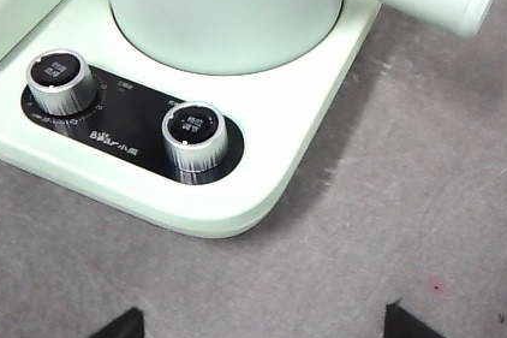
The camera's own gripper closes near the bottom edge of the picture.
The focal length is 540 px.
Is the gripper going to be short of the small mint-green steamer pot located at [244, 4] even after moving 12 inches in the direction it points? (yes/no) no
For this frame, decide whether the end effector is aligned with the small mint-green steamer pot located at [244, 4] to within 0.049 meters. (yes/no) no
